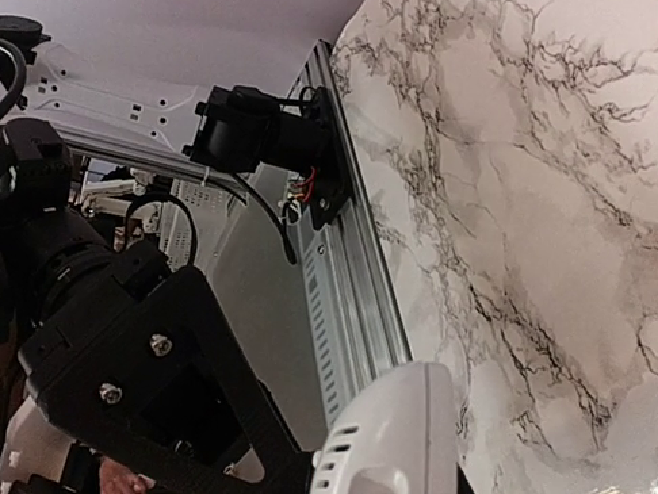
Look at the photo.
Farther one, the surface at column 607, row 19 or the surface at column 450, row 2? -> The surface at column 450, row 2
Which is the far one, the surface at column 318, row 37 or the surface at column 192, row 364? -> The surface at column 318, row 37
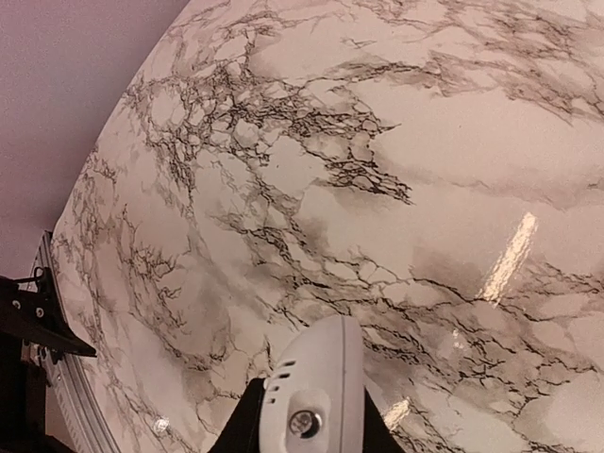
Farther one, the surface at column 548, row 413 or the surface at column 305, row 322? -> The surface at column 305, row 322
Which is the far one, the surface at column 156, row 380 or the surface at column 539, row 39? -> The surface at column 156, row 380
